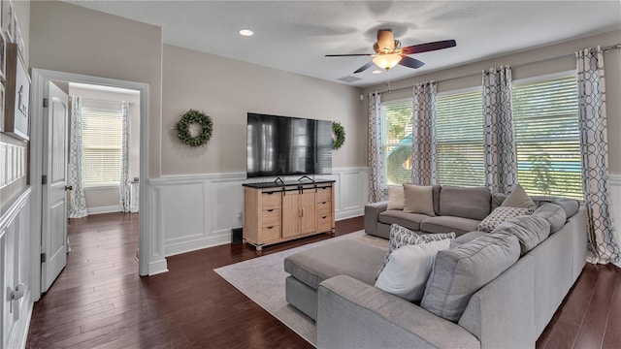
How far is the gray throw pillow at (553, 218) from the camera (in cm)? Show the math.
Edge pixels: (540, 204), (562, 226)
Physical span ≈ 26.0 cm
Span in pixels = √((562 - 540)² + (226 - 204)²) = 31 px
Focal length ≈ 290 px
Distance from the camera = focal length × physical span / span in pixels = 290 × 26.0 / 31 = 243.2 cm
